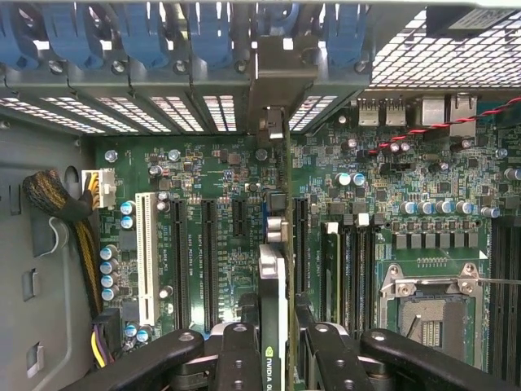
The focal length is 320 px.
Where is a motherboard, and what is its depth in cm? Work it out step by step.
Position in the image: (393, 226)
Endpoints: (99, 220), (490, 241)
Apparent size = sqrt((490 - 99)^2 + (241 - 220)^2) = 392 px
Physical size ≈ 27.5 cm
Distance from the camera = focal length * physical size / apparent size = 320 * 27.5 / 392 = 22.4 cm
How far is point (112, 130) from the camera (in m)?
0.19
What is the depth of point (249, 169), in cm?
21.8
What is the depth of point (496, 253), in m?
0.23
